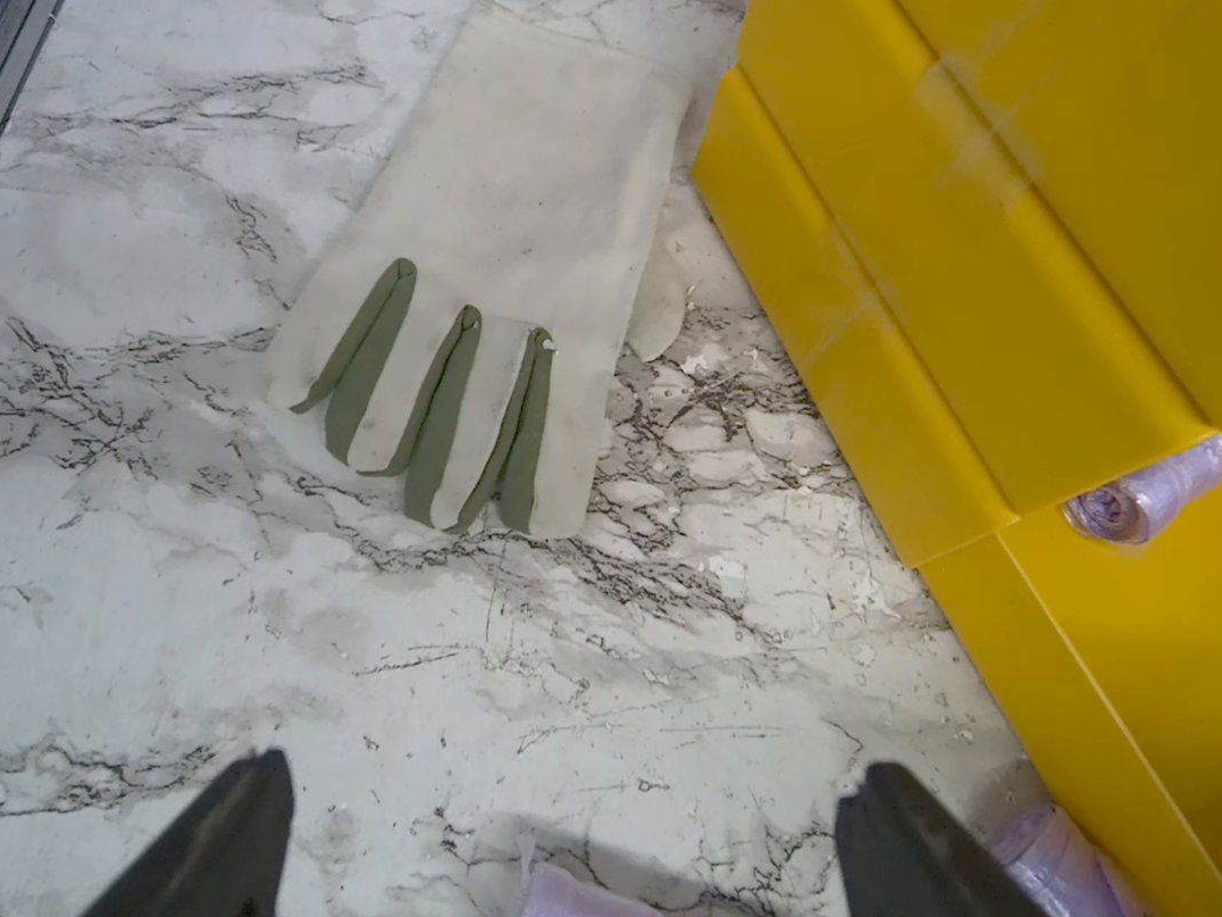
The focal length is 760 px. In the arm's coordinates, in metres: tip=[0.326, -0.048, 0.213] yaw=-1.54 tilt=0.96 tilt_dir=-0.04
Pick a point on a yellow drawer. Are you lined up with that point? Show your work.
Yellow drawer: at (1065, 398)
Going straight down, the gripper lands at: (498, 793)
Gap right in the picture ~ 0.149 m
Gap up in the picture ~ 0.090 m
Picture right, in the arm's axes = (cos(yaw), sin(yaw)) = (cos(-1.54), sin(-1.54)) = (0.031, -1.000)
Picture up, in the arm's axes = (-sin(yaw), cos(yaw)) = (1.000, 0.031)
Move = gap right * picture right + gap up * picture up = 0.149 * (0.031, -1.000) + 0.090 * (1.000, 0.031) = (0.095, -0.146) m
New position = tip + move = (0.326, -0.048) + (0.095, -0.146) = (0.421, -0.194) m
Length of the move = sqrt(0.095**2 + (-0.146)**2) = 0.174 m
Lined up (within 0.02 m)? 0.174 >= 0.02, so no
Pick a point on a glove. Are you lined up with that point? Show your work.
Glove: at (452, 327)
Going straight down, the gripper lands at: (498, 793)
Gap right in the picture ~ -0.027 m
Gap up in the picture ~ 0.169 m
Picture right, in the arm's axes = (cos(yaw), sin(yaw)) = (cos(-1.54), sin(-1.54)) = (0.031, -1.000)
Picture up, in the arm's axes = (-sin(yaw), cos(yaw)) = (1.000, 0.031)
Move = gap right * picture right + gap up * picture up = -0.027 * (0.031, -1.000) + 0.169 * (1.000, 0.031) = (0.168, 0.032) m
New position = tip + move = (0.326, -0.048) + (0.168, 0.032) = (0.494, -0.016) m
Length of the move = sqrt(0.168**2 + 0.032**2) = 0.171 m
Lined up (within 0.02 m)? 0.171 >= 0.02, so no
